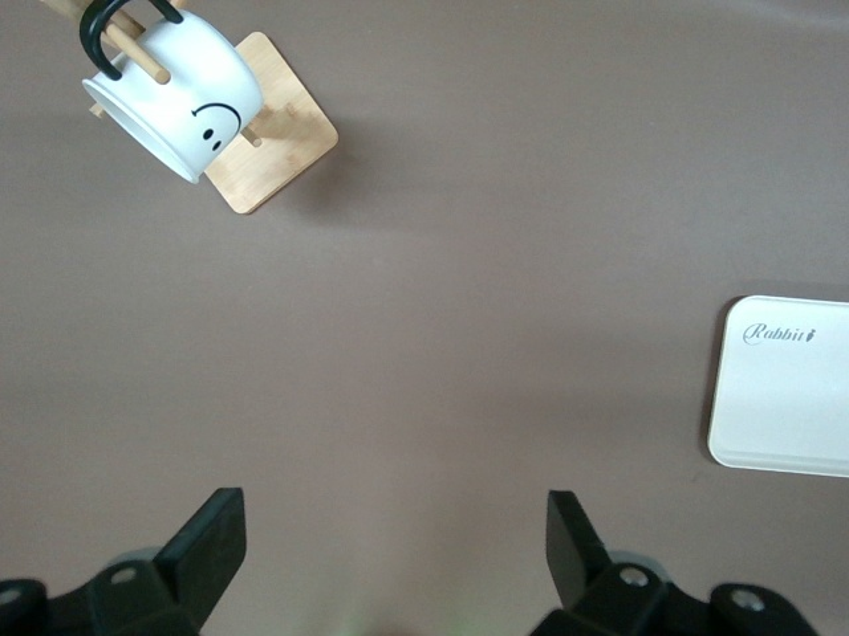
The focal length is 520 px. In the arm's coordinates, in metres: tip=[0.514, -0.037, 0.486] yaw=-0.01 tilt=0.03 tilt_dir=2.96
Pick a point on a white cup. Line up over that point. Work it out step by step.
White cup: pixel (187, 118)
Spot straight below the gripper: (433, 340)
Gap right in the picture: about -0.159 m
Gap up in the picture: about 0.190 m
Picture right, in the arm's axes = (cos(yaw), sin(yaw)) = (cos(-0.01), sin(-0.01)) = (1.000, -0.010)
Picture up, in the arm's axes = (-sin(yaw), cos(yaw)) = (0.010, 1.000)
Move = gap right * picture right + gap up * picture up = -0.159 * (1.000, -0.010) + 0.190 * (0.010, 1.000) = (-0.157, 0.192) m
Goal = tip + move = (0.514, -0.037) + (-0.157, 0.192) = (0.357, 0.155) m
Distance to move = sqrt((-0.157)^2 + 0.192^2) = 0.248 m
Lined up to begin with (within 0.02 m)? 0.248 >= 0.02, so no
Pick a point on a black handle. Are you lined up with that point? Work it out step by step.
Black handle: pixel (93, 20)
Spot straight below the gripper: (433, 340)
Gap right in the picture: about -0.194 m
Gap up in the picture: about 0.237 m
Picture right, in the arm's axes = (cos(yaw), sin(yaw)) = (cos(-0.01), sin(-0.01)) = (1.000, -0.010)
Picture up, in the arm's axes = (-sin(yaw), cos(yaw)) = (0.010, 1.000)
Move = gap right * picture right + gap up * picture up = -0.194 * (1.000, -0.010) + 0.237 * (0.010, 1.000) = (-0.192, 0.239) m
Goal = tip + move = (0.514, -0.037) + (-0.192, 0.239) = (0.322, 0.202) m
Distance to move = sqrt((-0.192)^2 + 0.239^2) = 0.307 m
Lined up (within 0.02 m)? 0.307 >= 0.02, so no
